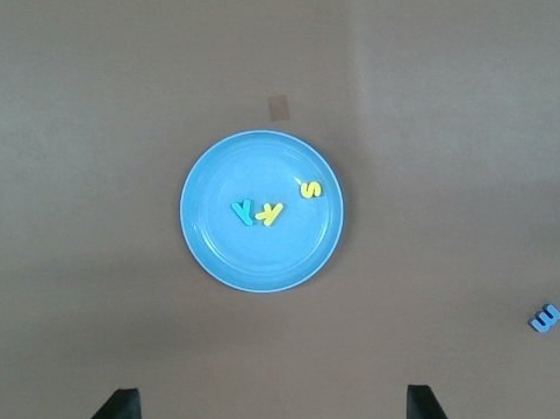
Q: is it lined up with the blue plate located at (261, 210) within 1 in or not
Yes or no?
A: No.
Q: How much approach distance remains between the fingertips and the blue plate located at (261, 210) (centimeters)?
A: 40.6 cm.
